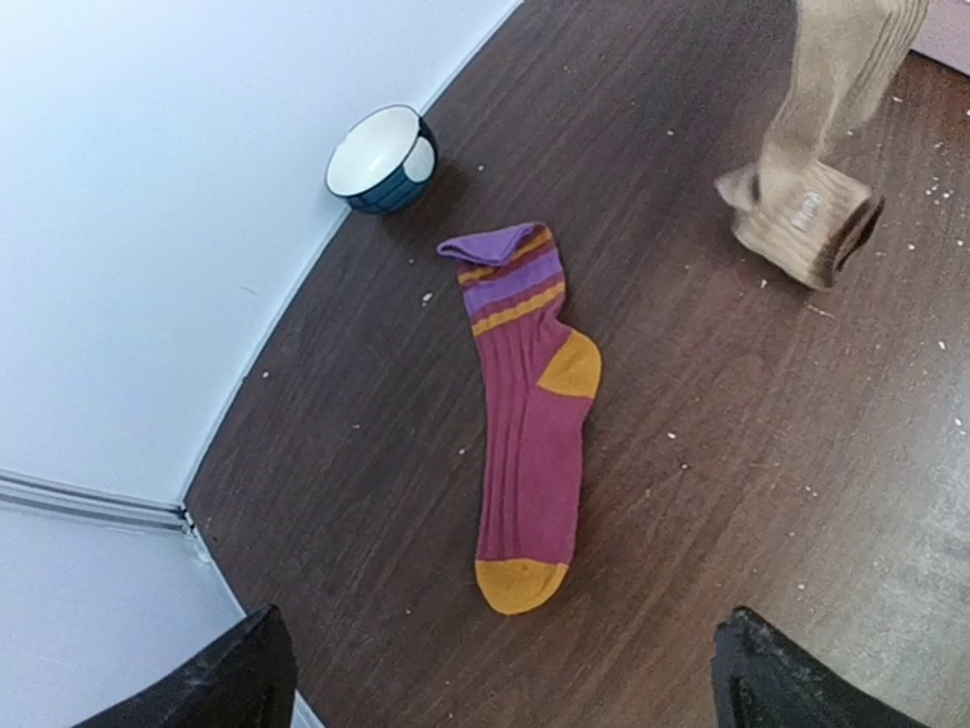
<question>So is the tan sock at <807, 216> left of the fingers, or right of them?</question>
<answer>right</answer>
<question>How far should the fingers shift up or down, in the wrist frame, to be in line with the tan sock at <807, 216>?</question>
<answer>up: 68 millimeters</answer>
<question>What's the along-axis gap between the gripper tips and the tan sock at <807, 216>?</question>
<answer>247 millimeters</answer>
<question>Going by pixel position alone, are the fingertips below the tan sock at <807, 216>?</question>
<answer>yes</answer>
